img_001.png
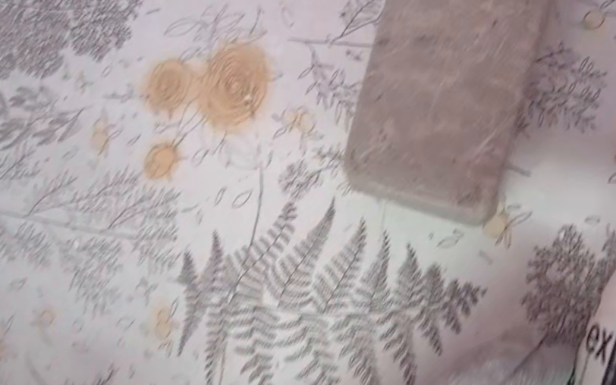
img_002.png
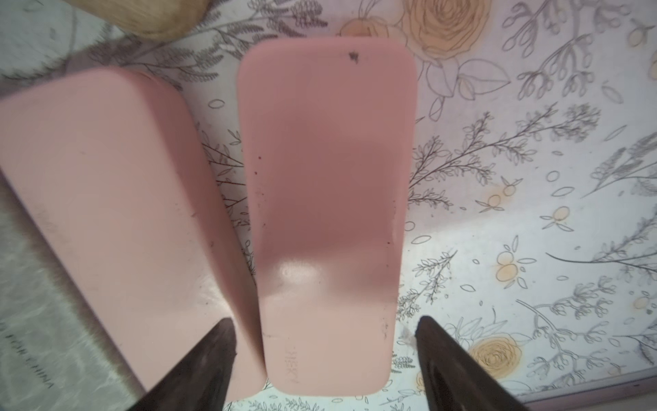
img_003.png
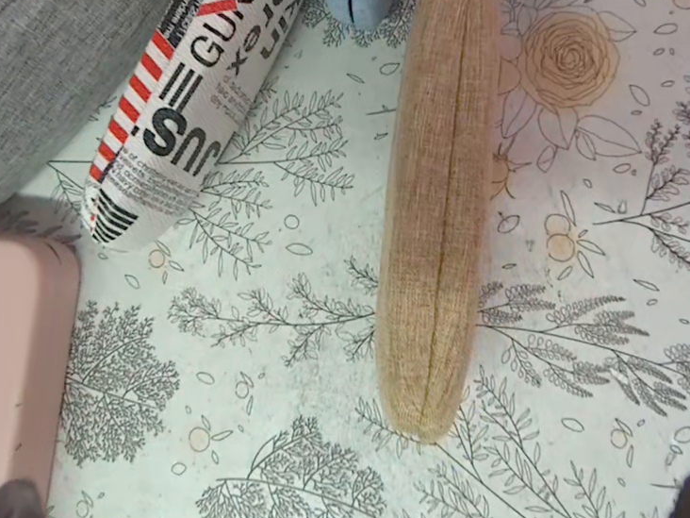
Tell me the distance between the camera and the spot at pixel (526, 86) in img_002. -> About 11 centimeters from the camera.
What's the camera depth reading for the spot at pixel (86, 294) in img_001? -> About 28 centimeters from the camera.
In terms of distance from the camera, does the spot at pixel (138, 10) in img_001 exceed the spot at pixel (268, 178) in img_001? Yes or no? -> yes
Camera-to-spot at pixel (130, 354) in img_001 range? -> Somewhere near 27 centimeters.
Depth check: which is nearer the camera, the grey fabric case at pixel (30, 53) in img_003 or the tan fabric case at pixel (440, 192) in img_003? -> The tan fabric case is closer to the camera.
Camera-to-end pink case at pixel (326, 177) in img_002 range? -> 9 centimeters from the camera.
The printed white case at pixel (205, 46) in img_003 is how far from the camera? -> 23 centimeters, roughly.
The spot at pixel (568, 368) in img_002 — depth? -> Roughly 16 centimeters.
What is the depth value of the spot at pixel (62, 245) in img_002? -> It's roughly 9 centimeters from the lens.
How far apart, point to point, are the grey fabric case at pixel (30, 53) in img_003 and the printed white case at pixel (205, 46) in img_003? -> The distance is about 7 centimeters.
